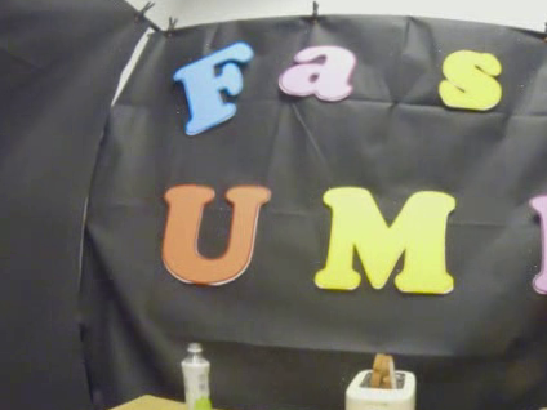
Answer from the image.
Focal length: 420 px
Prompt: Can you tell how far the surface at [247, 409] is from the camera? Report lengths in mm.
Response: I'd estimate 965 mm.

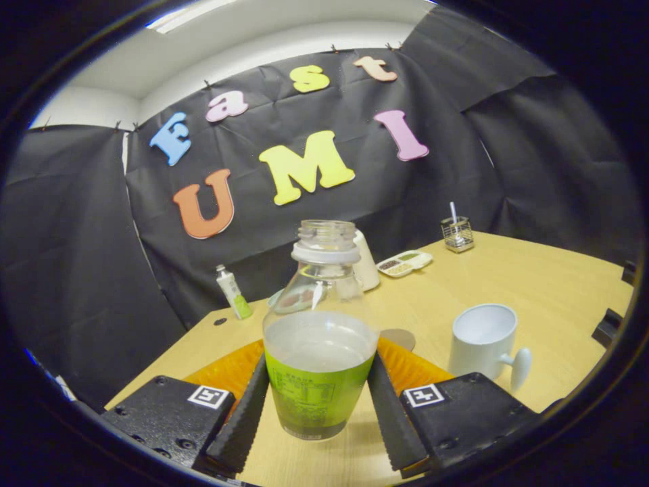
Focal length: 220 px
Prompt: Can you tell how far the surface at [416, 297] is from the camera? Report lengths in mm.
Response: I'd estimate 459 mm.

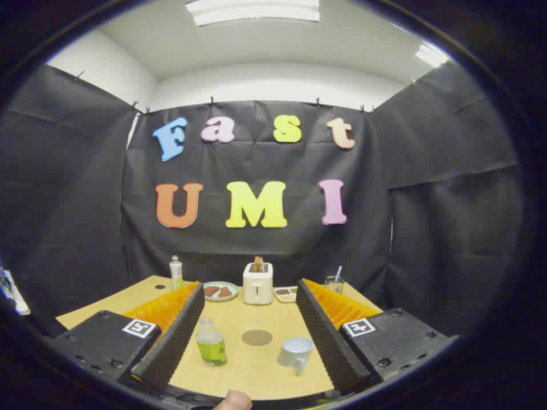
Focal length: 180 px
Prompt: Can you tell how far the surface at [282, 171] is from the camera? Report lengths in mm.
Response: I'd estimate 1104 mm.

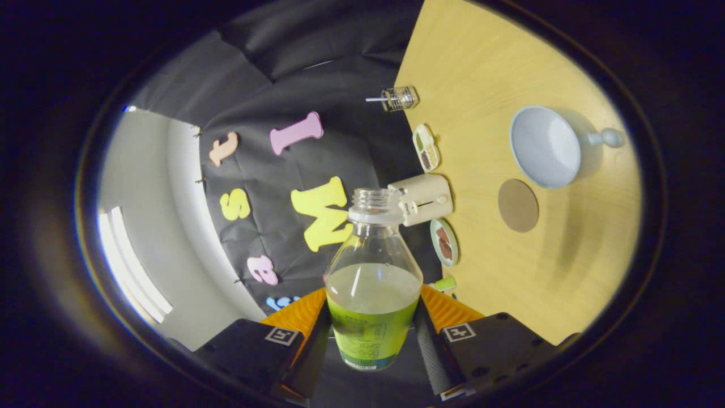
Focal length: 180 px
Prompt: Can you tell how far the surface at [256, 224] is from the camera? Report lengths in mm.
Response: I'd estimate 848 mm.

